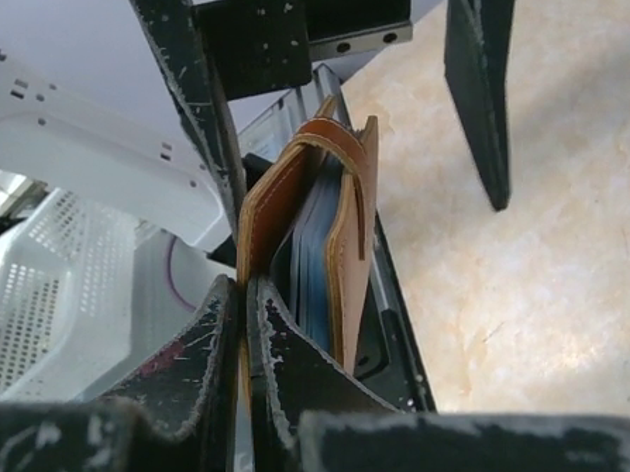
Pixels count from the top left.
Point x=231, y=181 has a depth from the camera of 212 millimeters.
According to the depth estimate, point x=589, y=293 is 408 millimeters from the camera.
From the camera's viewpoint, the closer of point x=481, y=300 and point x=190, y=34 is point x=190, y=34.
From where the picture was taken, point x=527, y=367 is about 415 millimeters away.
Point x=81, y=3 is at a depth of 641 millimeters.
